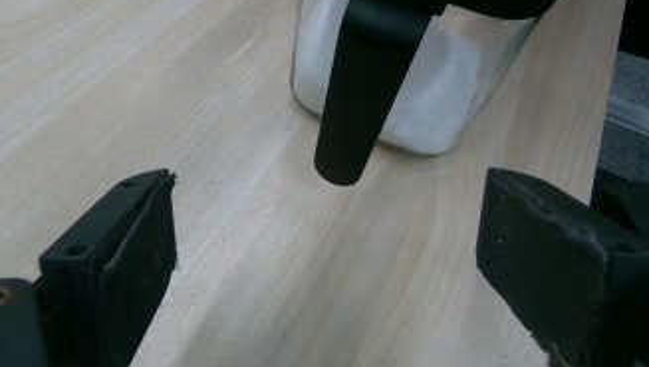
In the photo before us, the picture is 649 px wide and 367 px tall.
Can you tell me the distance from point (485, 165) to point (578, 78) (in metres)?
0.08

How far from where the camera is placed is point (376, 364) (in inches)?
4.98

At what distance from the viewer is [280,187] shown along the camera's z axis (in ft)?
0.50

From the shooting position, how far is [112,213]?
7.2cm

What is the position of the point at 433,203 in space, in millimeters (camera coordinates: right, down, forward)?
(39, 7, 159)

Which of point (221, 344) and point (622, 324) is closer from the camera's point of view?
point (622, 324)

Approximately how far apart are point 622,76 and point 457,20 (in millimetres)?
1275

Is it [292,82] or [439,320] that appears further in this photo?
[292,82]

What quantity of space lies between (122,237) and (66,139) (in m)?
0.10

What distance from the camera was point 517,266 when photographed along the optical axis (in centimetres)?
8.7

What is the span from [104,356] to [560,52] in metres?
0.23

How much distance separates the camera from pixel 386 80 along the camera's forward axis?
0.343 ft

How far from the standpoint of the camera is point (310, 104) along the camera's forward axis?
16.5 centimetres

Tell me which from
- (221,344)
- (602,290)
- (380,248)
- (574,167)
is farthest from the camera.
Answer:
(574,167)

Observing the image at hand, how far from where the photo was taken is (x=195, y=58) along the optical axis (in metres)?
0.18

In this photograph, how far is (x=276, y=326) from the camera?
128mm

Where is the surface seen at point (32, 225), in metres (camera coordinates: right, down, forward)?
(-0.094, 0.014, 0.132)

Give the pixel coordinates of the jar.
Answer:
(409, 74)
